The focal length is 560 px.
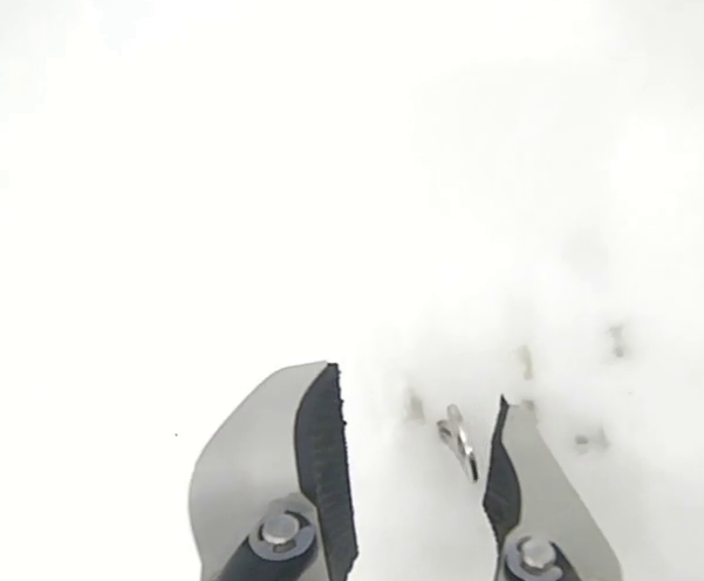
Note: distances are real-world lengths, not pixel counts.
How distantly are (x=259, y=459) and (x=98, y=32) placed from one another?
0.151m

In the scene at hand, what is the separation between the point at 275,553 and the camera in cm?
8.5

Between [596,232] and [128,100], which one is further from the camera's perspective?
[128,100]

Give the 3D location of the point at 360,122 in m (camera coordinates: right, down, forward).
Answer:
(0.003, -0.044, 0.163)

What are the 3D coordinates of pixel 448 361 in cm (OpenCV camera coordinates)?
(2.7, 1.9, 15.6)

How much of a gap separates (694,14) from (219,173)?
0.425 ft

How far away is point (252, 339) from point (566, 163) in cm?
10.3

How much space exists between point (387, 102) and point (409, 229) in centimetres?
3.3

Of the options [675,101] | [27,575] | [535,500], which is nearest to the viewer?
[535,500]

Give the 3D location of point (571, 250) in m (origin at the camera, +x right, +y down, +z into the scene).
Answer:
(0.056, -0.011, 0.144)

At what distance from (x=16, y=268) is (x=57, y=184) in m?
0.035

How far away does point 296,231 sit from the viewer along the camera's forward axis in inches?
6.77

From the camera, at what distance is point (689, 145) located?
0.133 metres

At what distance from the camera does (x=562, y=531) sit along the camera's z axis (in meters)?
0.089

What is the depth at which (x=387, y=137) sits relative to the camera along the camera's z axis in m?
0.161

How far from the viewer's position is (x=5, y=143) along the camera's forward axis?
0.211m

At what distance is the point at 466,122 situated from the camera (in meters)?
0.153

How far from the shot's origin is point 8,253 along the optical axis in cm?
21.4

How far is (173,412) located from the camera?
19.2 cm

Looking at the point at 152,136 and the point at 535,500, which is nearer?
the point at 535,500

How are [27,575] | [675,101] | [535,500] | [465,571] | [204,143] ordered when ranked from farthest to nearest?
[27,575], [204,143], [465,571], [675,101], [535,500]

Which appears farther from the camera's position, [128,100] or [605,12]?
[128,100]

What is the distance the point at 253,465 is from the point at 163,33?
0.137m
